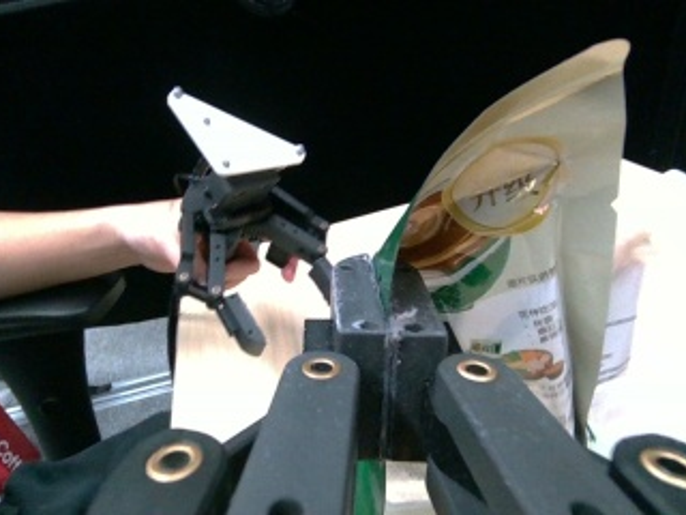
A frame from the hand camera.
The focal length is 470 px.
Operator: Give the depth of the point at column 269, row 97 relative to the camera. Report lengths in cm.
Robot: 105.2
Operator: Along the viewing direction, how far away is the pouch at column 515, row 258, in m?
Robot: 0.128
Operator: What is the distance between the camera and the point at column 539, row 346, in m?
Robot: 0.158
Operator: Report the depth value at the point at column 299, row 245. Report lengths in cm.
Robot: 35.0
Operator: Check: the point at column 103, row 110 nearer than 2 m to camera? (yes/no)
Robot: yes
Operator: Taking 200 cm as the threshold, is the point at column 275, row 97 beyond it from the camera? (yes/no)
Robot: no
